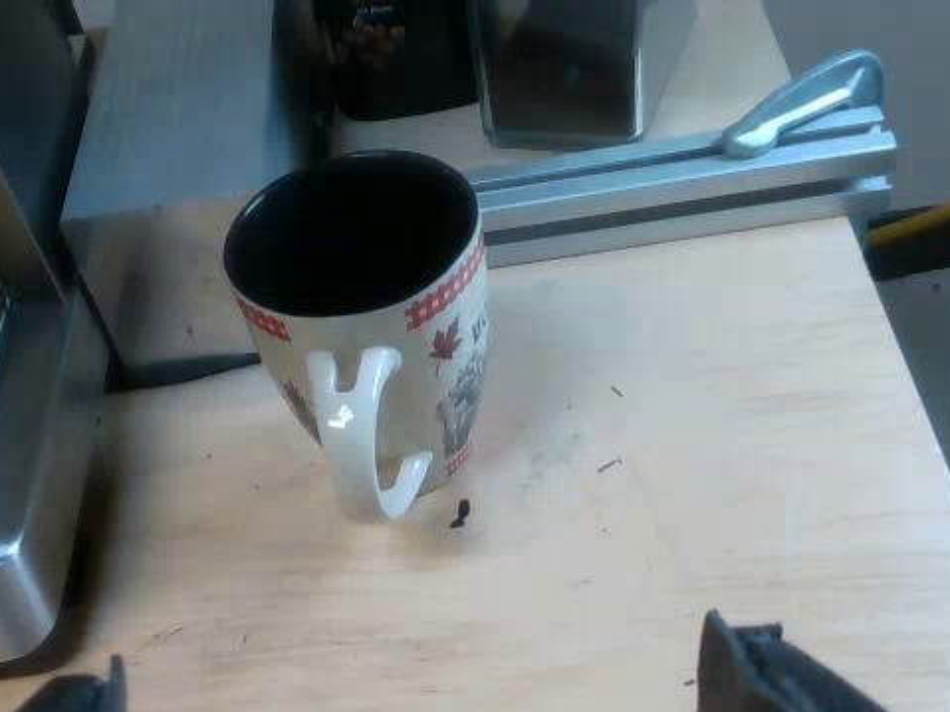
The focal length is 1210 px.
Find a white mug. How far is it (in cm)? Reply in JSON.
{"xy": [354, 258], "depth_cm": 41.9}
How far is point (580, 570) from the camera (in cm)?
40.8
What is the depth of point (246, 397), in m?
0.494
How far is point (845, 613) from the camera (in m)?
0.379
